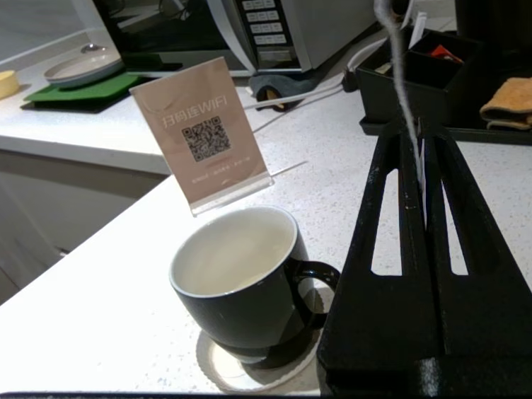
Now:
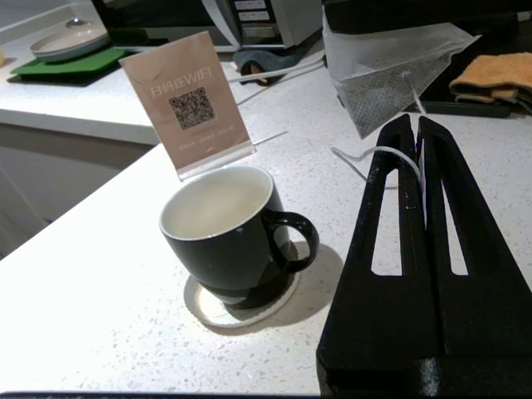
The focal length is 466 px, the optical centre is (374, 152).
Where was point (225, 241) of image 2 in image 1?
[243, 297]
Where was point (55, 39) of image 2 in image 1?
[69, 65]
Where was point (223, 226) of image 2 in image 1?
[241, 279]
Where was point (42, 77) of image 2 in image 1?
[55, 104]
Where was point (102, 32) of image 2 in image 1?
[116, 57]
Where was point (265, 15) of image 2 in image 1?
[282, 38]
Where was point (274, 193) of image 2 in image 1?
[298, 240]
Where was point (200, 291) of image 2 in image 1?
[214, 347]
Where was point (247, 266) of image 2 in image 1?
[267, 322]
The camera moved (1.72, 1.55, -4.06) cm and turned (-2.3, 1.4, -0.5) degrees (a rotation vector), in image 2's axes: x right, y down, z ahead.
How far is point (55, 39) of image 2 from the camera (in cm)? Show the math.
Same point in image 1: (69, 65)
Lens distortion: small
Without the rotation = (69, 65) rotated by (2.3, -1.4, 0.5) degrees = (51, 41)
Parallax in x = 51 - 55 = -4 px, too small to triangulate
Depth by eye ≈ 112.4 cm
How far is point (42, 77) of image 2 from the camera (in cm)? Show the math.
Same point in image 1: (55, 104)
Lens distortion: small
Without the rotation = (55, 104) rotated by (2.3, -1.4, 0.5) degrees = (37, 81)
Parallax in x = 37 - 42 = -5 px, too small to triangulate
Depth by eye ≈ 102.0 cm
